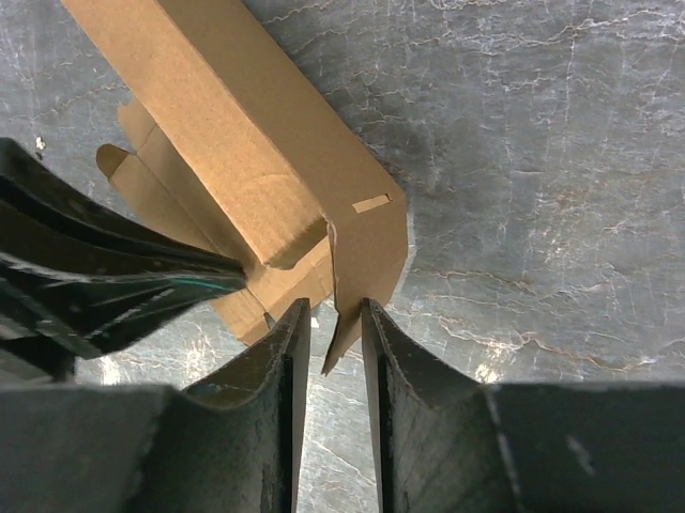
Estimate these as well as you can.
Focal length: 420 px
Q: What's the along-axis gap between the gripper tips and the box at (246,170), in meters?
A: About 0.038 meters.
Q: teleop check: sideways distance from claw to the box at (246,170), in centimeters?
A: 3.1 centimeters to the left.
